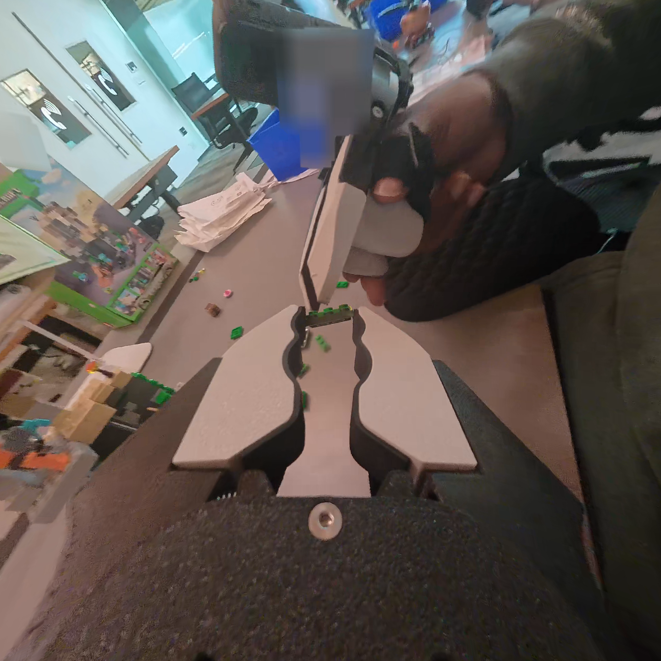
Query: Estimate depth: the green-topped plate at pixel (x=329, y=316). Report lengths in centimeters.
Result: 14.1
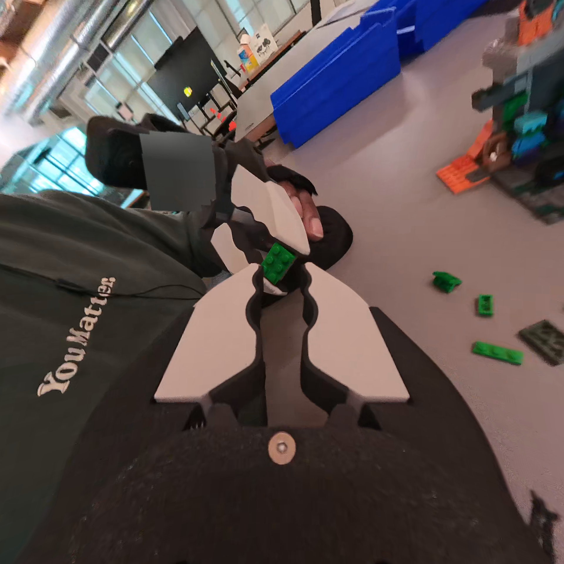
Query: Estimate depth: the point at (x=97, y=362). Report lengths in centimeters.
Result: 19.6
